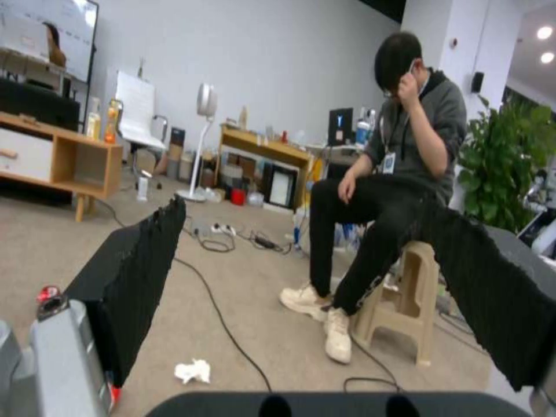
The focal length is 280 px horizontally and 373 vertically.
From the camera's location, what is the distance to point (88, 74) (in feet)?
13.66

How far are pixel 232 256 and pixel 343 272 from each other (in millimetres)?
950

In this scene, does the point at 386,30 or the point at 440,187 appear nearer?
the point at 440,187

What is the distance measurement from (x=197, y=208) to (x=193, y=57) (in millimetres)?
2495

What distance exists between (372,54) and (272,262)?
176.66 inches

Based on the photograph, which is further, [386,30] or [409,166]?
[386,30]

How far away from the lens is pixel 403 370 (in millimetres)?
1242

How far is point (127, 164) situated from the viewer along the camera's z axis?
146.88 inches

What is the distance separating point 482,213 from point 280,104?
330.2 centimetres

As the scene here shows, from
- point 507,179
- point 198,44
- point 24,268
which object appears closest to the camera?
point 24,268

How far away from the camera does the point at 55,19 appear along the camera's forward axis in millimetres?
3912

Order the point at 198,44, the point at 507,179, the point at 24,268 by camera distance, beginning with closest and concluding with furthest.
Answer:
1. the point at 24,268
2. the point at 507,179
3. the point at 198,44

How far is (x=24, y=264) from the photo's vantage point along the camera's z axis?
118.0 centimetres

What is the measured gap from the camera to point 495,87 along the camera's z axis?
4.07m

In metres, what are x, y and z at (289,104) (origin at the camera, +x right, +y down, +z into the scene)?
(0.201, -1.415, 5.129)

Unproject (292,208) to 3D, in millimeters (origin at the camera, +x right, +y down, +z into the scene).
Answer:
(210, 3, 4430)

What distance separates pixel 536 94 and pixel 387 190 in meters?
6.26

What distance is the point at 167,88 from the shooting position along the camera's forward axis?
15.027 feet

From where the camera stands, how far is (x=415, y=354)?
140.2 centimetres

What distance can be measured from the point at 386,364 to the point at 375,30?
529.7 cm

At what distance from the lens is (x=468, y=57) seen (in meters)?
3.90

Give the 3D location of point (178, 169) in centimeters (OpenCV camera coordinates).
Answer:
(-152.8, -44.6, 428.6)

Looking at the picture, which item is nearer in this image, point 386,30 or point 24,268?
point 24,268
